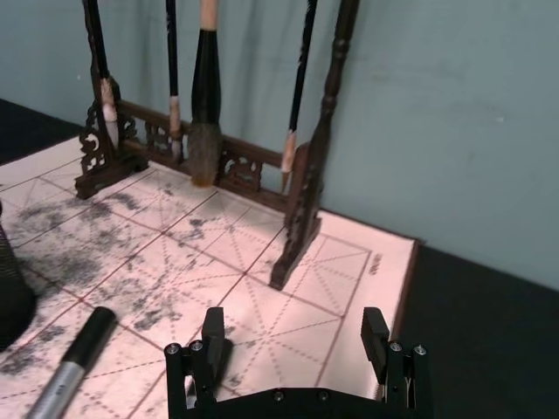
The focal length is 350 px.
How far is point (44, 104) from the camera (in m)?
0.56
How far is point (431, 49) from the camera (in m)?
0.32
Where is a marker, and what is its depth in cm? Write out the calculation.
Location: (74, 361)
Edges: (61, 360), (85, 374)
Span in the image = √((85 − 61)² + (374 − 360)²) = 28 px
Physical span ≈ 1.9 cm
Distance from the camera = focal length × physical span ÷ span in the image = 350 × 1.9 ÷ 28 = 23.8 cm
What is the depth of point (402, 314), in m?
0.31
